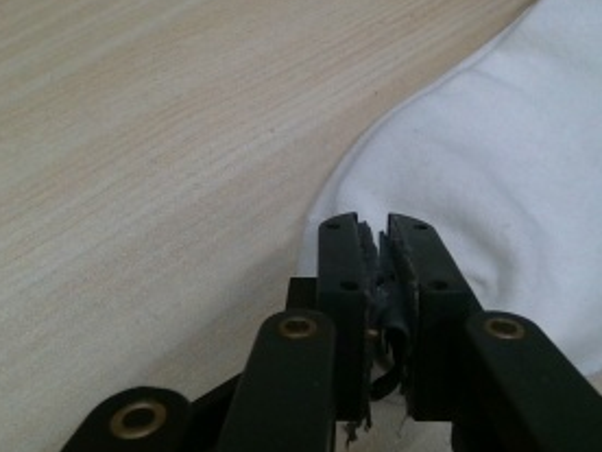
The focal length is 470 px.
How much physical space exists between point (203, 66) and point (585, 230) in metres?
0.114

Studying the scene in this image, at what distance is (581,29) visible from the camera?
0.154 meters

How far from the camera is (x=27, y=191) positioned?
0.119 m

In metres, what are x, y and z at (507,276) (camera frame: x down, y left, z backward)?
(0.011, -0.045, -0.101)

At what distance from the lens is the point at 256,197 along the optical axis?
12.4 cm

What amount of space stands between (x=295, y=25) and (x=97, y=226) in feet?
0.279

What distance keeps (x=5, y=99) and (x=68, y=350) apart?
7.1 cm

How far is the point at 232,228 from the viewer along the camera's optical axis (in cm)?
12.0

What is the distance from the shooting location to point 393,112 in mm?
138

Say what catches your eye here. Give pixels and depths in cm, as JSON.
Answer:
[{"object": "sock", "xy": [576, 156], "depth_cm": 12.9}]

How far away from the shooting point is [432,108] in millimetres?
134

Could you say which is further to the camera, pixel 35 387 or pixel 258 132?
pixel 258 132

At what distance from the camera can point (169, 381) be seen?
0.105m

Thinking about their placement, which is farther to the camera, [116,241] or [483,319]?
[116,241]

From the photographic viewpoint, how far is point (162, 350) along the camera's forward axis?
0.107m

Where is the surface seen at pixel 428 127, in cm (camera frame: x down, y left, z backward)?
(-2.6, -3.4, -12.3)

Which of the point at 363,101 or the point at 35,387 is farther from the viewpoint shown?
the point at 363,101

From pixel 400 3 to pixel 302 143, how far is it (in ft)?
0.218
